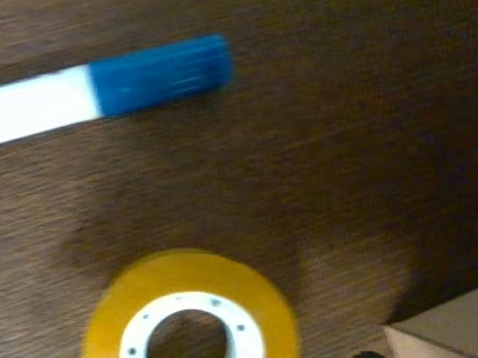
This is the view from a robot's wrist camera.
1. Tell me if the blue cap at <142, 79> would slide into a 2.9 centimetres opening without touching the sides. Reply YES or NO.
YES
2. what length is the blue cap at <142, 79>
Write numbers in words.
Four centimetres
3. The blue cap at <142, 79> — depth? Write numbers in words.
Twelve centimetres
